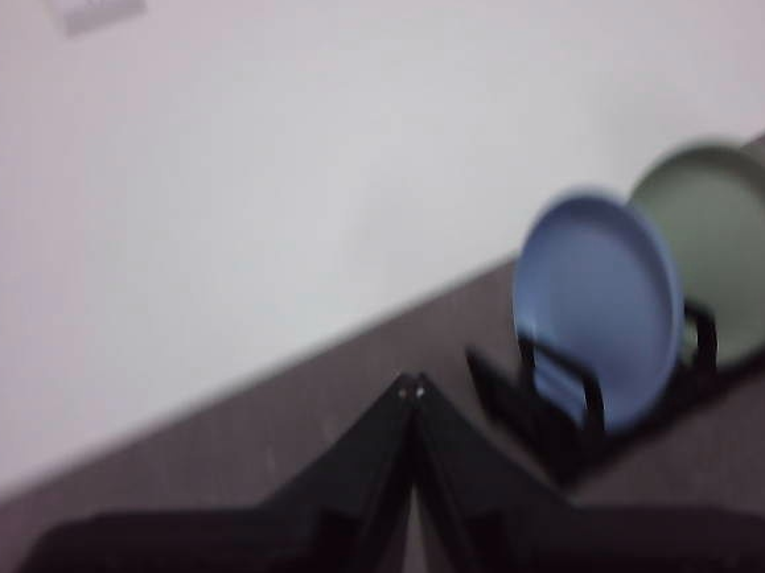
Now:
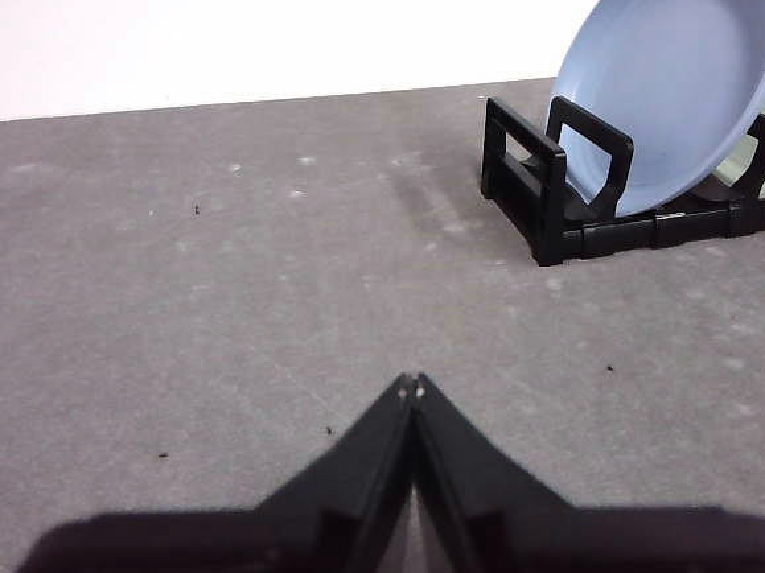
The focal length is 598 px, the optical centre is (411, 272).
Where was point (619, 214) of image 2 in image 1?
[608, 429]
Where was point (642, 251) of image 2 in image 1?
[640, 445]
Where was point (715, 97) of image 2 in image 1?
[644, 316]
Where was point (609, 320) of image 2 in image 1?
hidden
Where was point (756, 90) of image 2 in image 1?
[671, 318]
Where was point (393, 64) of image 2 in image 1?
[373, 302]
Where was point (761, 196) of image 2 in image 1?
[718, 363]
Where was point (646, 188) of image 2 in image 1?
[622, 396]
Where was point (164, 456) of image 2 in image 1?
out of view
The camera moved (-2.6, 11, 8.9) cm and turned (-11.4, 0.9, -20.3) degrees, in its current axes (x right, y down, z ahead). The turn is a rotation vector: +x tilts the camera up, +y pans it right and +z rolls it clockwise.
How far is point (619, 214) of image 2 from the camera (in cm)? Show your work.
Match in image 1: (608, 429)
Lens distortion: small
Corrected for the turn = (608, 429) rotated by (11.4, -0.9, 20.3) degrees = (547, 362)
Parallax in y = 362 - 214 = 148 px
Pixels from centre = 362 - 272 = 90 px
Depth = (focal length × move down - pixels from centre × move ahead) / parallax = (598 × 11 - 90 × 8.9) / 148 = (6578 - 801) / 148 = 5777 / 148 = 39.0 cm
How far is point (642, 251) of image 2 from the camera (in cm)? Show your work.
Match in image 1: (640, 445)
Lens distortion: small
Corrected for the turn = (640, 445) rotated by (11.4, -0.9, 20.3) degrees = (569, 386)
Parallax in y = 386 - 251 = 135 px
Pixels from centre = 386 - 272 = 114 px
Depth = (focal length × move down - pixels from centre × move ahead) / parallax = (598 × 11 - 114 × 8.9) / 135 = (6578 - 1014.6) / 135 = 5563.4 / 135 = 41.2 cm
